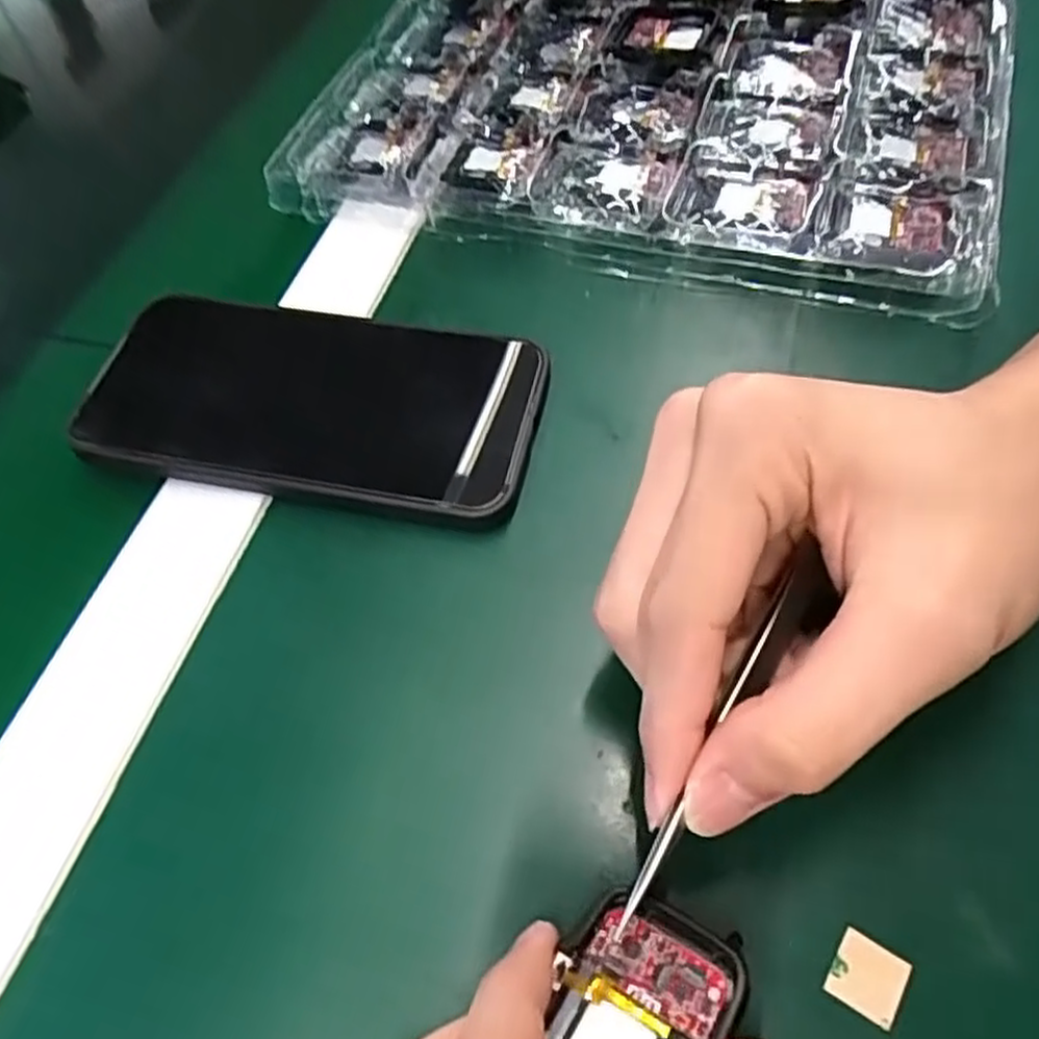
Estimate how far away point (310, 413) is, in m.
0.270
